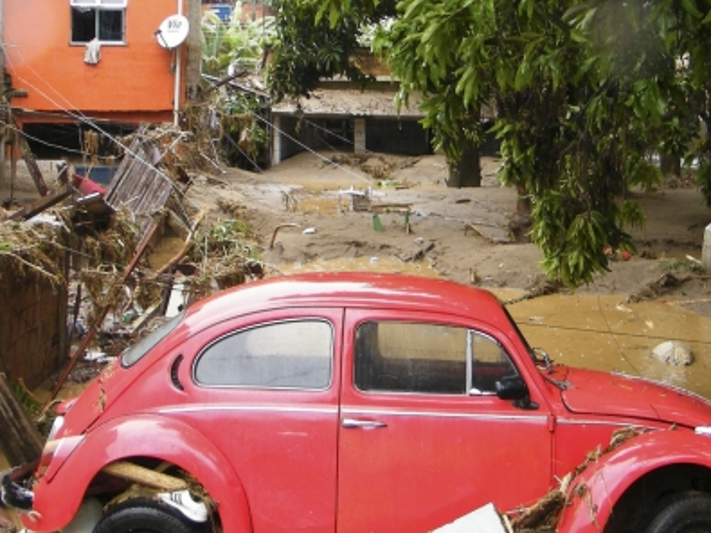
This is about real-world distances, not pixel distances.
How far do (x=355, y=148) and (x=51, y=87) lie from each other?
11.1 meters

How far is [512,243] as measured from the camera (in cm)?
1726

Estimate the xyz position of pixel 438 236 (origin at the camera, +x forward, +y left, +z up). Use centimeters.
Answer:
(1840, -145, 52)

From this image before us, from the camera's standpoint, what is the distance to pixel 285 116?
32.4 metres

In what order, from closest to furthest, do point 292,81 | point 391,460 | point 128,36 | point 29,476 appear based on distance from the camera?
point 391,460 → point 29,476 → point 292,81 → point 128,36

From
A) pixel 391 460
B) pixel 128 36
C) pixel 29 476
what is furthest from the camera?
pixel 128 36

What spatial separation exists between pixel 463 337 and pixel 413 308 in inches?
11.6

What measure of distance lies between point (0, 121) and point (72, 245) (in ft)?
39.6

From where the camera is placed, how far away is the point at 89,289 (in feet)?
35.2

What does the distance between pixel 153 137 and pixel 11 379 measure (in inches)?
248

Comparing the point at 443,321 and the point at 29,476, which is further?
the point at 29,476

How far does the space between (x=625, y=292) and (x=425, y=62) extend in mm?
9392

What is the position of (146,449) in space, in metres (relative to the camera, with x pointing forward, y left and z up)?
(5.27, 0.99, -0.87)

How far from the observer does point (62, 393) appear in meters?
10.4

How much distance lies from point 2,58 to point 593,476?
2058 cm

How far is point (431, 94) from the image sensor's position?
25.2 feet

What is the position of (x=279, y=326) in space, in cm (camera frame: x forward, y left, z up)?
(541, 37, -30)

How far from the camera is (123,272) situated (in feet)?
34.3

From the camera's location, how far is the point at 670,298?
14647 mm

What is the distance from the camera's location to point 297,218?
1960cm

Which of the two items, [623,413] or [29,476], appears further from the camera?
[29,476]

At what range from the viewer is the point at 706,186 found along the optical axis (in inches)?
420

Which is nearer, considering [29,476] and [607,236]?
[29,476]
